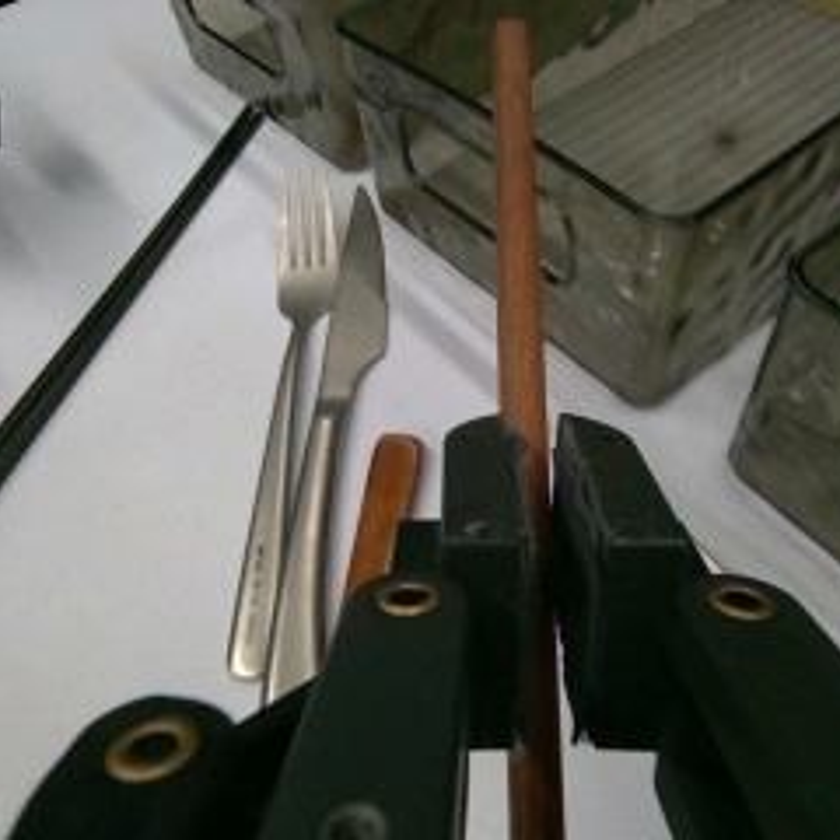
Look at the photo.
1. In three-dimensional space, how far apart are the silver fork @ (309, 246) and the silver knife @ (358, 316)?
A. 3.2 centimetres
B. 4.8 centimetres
B
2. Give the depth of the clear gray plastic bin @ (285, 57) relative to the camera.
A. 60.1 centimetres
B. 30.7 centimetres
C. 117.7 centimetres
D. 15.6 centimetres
B
